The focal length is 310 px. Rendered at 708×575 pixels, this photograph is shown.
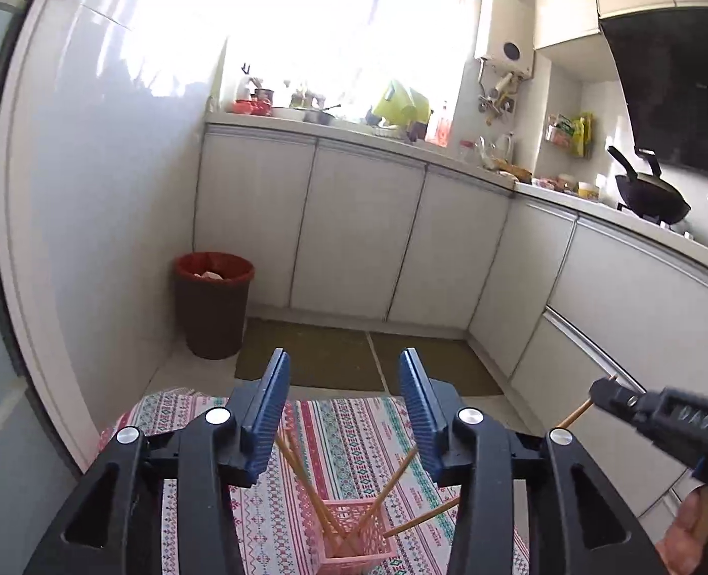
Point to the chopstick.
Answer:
(576,413)

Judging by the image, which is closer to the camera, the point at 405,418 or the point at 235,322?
the point at 405,418

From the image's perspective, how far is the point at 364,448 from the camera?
1.503ft

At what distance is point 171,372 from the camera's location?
82.2 cm

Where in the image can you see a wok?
(651, 196)

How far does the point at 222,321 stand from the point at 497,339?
100.7cm

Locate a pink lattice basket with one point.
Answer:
[360, 542]

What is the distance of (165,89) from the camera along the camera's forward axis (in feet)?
1.731

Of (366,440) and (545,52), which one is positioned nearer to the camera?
(366,440)

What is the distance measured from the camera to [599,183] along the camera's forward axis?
3.647ft

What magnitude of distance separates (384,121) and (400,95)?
33.0 cm

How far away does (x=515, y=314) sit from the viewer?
105.6 cm

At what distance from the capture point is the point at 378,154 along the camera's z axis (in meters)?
1.002

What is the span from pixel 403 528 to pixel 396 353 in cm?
99.4

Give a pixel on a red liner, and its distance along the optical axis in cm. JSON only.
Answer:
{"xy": [234, 266], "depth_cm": 100.9}

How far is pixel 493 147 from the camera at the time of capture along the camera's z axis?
1397 millimetres

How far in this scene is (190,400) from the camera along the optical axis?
0.455 meters

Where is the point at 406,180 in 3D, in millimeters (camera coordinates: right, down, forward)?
(188, -379, 1052)

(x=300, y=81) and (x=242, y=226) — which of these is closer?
(x=242, y=226)

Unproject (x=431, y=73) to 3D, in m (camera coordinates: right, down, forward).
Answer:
(0.446, -1.199, 1.418)

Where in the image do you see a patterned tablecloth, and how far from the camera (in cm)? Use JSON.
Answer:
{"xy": [348, 436], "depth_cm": 47.5}

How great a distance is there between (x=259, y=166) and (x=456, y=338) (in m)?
1.106
